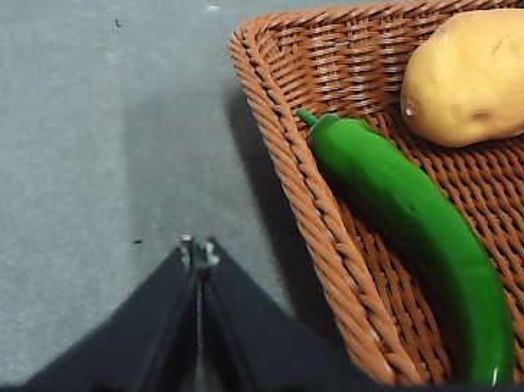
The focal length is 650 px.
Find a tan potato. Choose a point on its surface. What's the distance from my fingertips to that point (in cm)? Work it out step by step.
Where the fingertips would meet: at (198, 259), depth ≈ 13.3 cm
Tan potato: at (491, 72), depth ≈ 29.9 cm
Forward = object depth - fingertip depth = 29.9 - 13.3 = 16.6 cm
Right of the fingertips ≈ 13.3 cm
Down from the fingertips ≈ -5.2 cm
Total distance = √(forward² + right² + down²) = √(16.6² + 13.3² + (-5.2)²) = 21.9 cm
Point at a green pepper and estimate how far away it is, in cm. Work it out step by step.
Location: (384, 185)
Opposite edges: (396, 250), (456, 210)
Size in the image = √((456 - 396)² + (250 - 210)²) = 72 px
Physical size ≈ 3.0 cm
Distance from the camera = focal length · physical size / size in the image = 650 · 3.0 / 72 = 27.1 cm
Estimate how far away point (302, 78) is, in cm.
36.1
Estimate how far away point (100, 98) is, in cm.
41.4
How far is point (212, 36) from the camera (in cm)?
48.4
